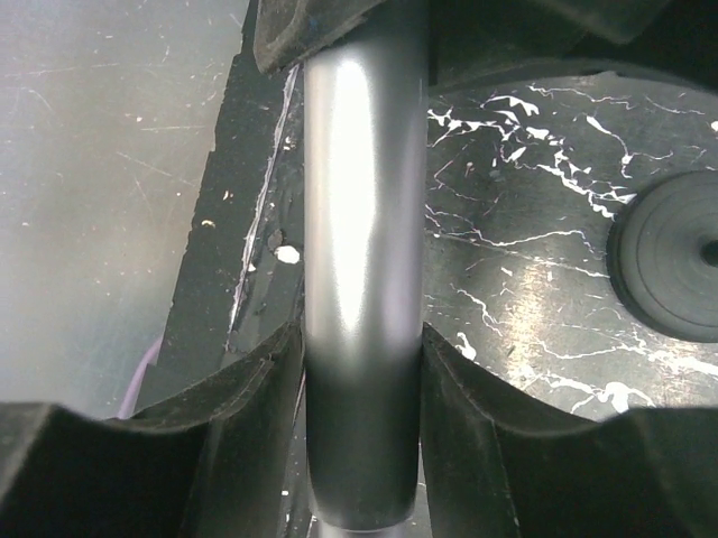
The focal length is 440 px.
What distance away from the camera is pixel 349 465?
0.381ft

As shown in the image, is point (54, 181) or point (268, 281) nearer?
point (268, 281)

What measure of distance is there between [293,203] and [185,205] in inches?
3.58

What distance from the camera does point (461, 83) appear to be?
11.6cm

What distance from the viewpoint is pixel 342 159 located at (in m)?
0.11

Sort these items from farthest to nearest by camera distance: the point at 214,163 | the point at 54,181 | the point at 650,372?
the point at 54,181
the point at 214,163
the point at 650,372

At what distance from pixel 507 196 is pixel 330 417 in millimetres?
240

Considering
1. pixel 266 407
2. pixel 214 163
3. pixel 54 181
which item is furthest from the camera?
pixel 54 181

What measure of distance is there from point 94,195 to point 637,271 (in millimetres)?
420

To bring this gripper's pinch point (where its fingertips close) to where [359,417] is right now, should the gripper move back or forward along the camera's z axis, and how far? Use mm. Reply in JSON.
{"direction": "back", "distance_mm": 35}

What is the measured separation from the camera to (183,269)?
1.158 feet

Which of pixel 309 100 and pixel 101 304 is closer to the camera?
pixel 309 100

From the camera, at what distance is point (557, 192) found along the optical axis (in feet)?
0.99

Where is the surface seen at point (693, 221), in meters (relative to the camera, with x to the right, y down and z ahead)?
(0.204, -0.032, 0.266)

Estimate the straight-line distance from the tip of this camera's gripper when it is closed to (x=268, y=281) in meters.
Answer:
0.20

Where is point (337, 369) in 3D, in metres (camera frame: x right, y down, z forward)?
(-0.006, 0.025, 0.115)

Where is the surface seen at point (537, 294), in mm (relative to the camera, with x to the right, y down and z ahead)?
(123, 14, 301)

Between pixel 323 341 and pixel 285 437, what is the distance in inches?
1.01

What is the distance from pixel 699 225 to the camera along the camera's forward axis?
0.867ft

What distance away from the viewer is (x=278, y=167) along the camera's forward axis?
1.123 ft

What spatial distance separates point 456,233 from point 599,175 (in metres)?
0.10

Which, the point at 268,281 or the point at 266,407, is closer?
the point at 266,407

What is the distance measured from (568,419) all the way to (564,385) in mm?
250

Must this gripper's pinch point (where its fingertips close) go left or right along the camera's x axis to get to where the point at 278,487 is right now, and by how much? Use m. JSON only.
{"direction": "left", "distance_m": 0.017}

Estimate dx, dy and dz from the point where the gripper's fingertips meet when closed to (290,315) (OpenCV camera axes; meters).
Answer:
(-0.052, 0.012, 0.189)

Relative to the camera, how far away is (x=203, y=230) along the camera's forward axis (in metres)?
0.35

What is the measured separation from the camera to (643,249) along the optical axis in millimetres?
275
